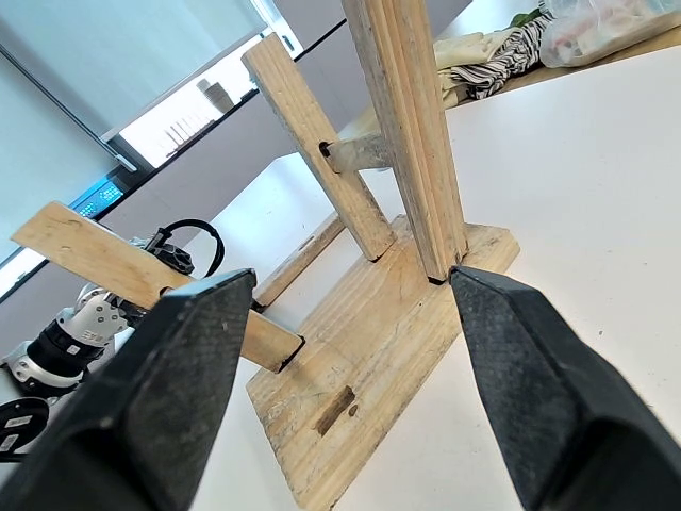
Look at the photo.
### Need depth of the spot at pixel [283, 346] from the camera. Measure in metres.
approximately 0.271 m

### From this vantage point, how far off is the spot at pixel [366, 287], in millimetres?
approximately 285 mm

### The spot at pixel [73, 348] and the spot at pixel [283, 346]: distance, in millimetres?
approximately 250 mm

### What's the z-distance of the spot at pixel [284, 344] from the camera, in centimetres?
approximately 27.1 cm

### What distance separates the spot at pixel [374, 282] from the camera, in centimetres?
approximately 28.5 cm

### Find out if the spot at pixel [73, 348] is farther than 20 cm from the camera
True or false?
true

